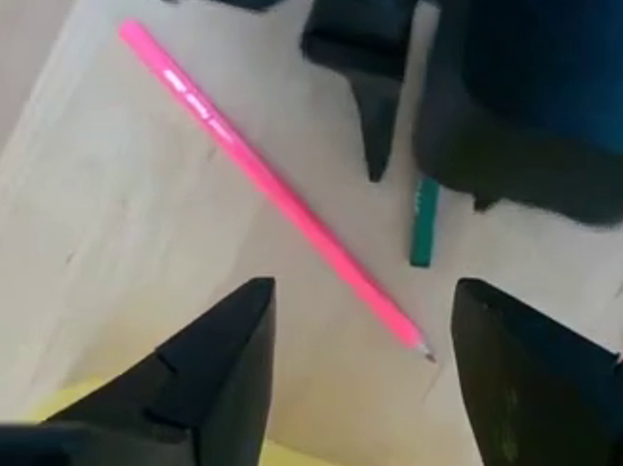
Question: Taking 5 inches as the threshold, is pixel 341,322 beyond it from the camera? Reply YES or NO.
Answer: YES

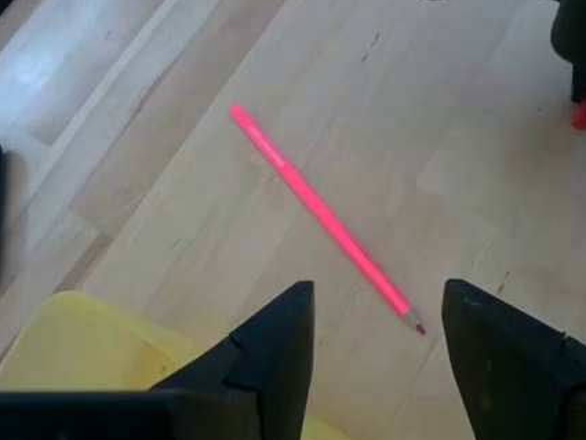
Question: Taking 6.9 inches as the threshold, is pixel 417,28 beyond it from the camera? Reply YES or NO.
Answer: YES

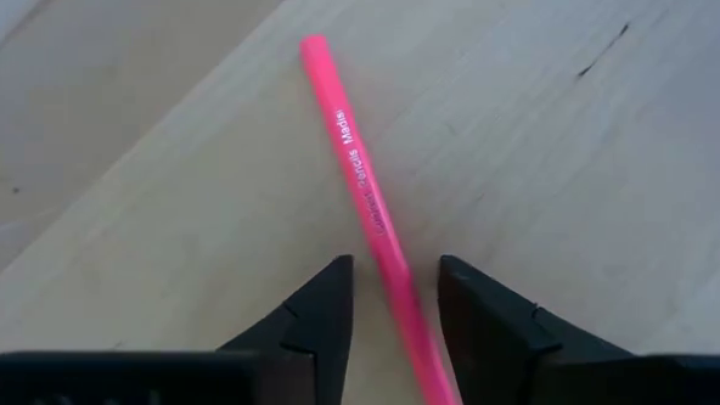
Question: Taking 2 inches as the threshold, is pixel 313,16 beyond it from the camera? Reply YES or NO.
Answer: YES

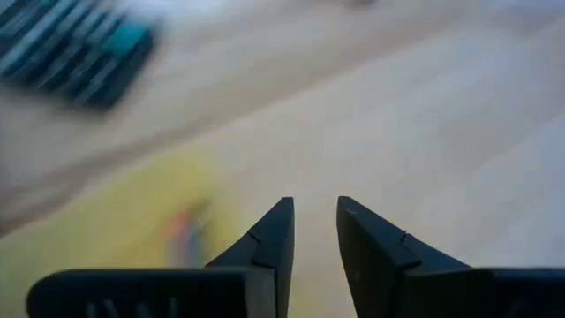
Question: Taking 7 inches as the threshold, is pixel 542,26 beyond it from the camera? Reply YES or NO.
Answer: YES

